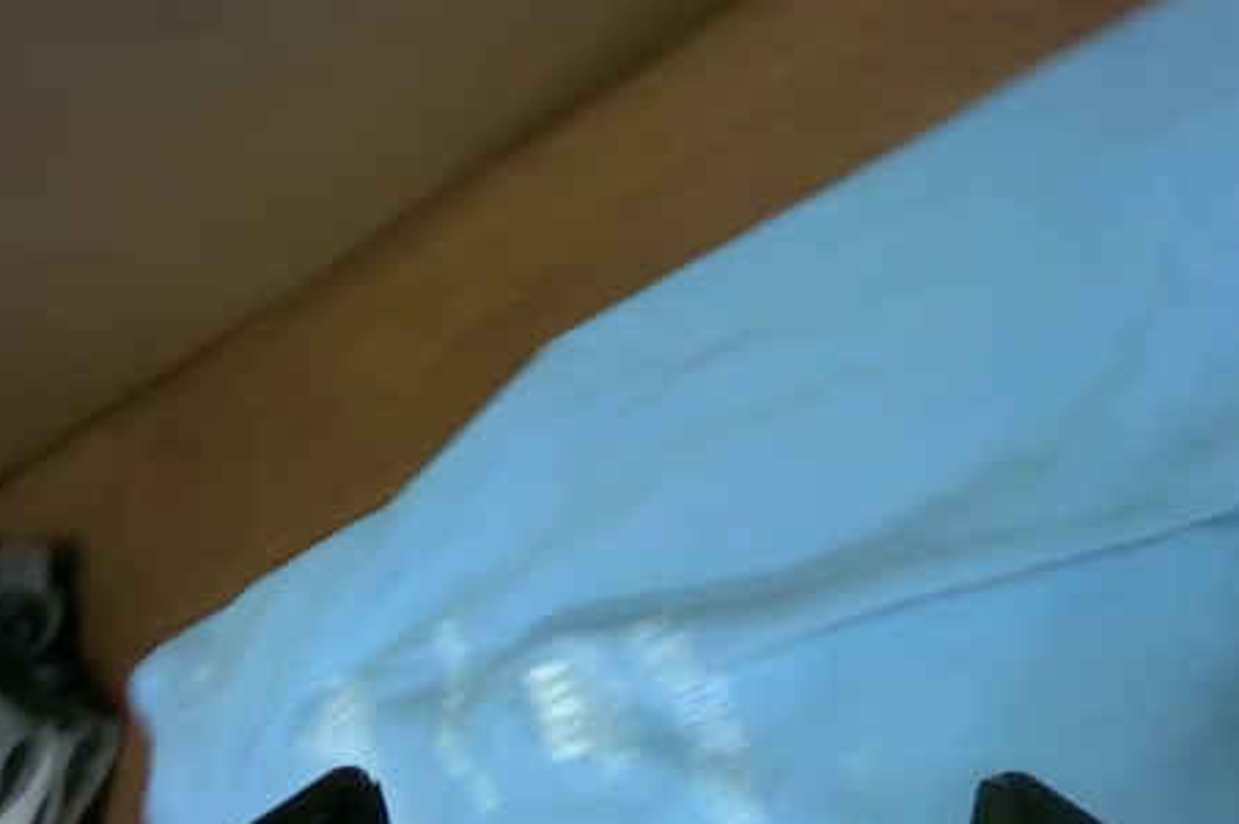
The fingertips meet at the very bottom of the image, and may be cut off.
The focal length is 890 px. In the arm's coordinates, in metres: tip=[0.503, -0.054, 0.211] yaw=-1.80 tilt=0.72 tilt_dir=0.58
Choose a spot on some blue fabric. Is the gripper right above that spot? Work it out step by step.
Blue fabric: pixel (998, 484)
Going straight down, the gripper lands at: (1052, 631)
Error right in the picture ≈ -0.016 m
Error up in the picture ≈ 0.046 m
Picture right, in the arm's axes = (cos(yaw), sin(yaw)) = (cos(-1.80), sin(-1.80)) = (-0.227, -0.974)
Picture up, in the arm's axes = (-sin(yaw), cos(yaw)) = (0.974, -0.227)
Move = error right × picture right + error up × picture up = -0.016 × (-0.227, -0.974) + 0.046 × (0.974, -0.227) = (0.048, 0.005) m
New position = tip + move = (0.503, -0.054) + (0.048, 0.005) = (0.551, -0.049) m
Distance to move = √(0.048² + 0.005²) = 0.048 m
Lined up (within 0.02 m)? 0.048 ≥ 0.02, so no
